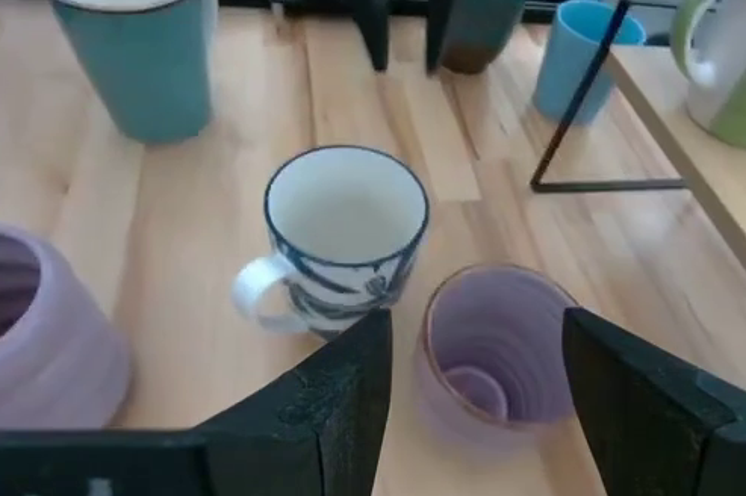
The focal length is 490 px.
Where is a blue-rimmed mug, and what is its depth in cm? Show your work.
Pixel: (347, 207)
Edges: (303, 331), (367, 149)
Size in the image = √((367 - 303)² + (331 - 149)²) = 193 px
True size ≈ 11.8 cm
Distance from the camera = focal length · true size / size in the image = 490 · 11.8 / 193 = 30.0 cm
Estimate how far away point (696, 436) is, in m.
0.060
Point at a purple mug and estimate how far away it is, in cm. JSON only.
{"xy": [41, 347], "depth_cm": 19.9}
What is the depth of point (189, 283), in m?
0.330
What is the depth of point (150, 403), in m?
0.278
